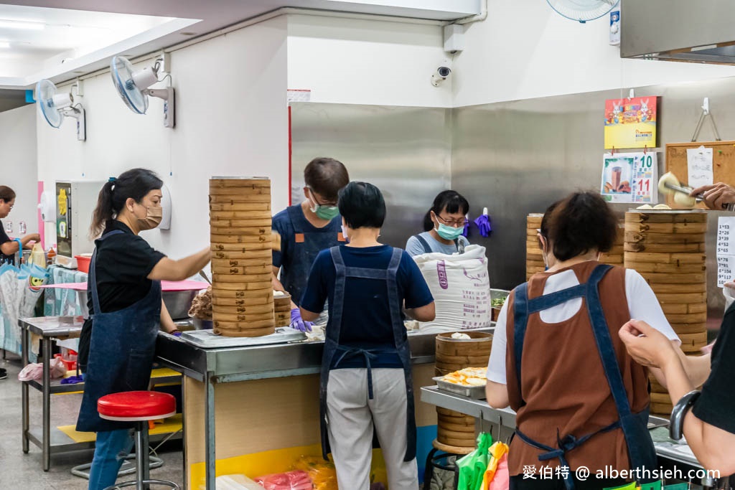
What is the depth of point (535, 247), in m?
3.95
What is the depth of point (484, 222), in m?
5.88
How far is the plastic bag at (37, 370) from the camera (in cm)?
552.3
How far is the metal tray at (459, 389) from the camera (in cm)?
291.8
